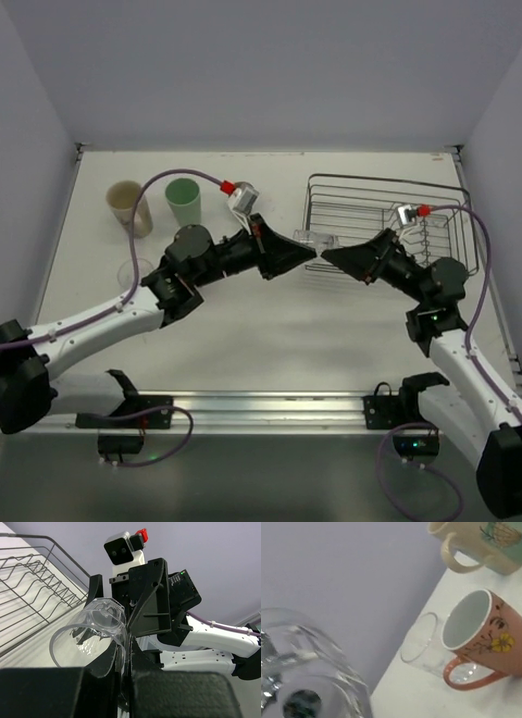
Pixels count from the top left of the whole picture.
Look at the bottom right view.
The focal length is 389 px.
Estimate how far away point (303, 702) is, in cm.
12.5
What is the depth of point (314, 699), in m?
0.13
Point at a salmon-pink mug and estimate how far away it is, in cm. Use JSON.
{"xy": [490, 634], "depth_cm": 41.4}
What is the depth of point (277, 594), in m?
0.80
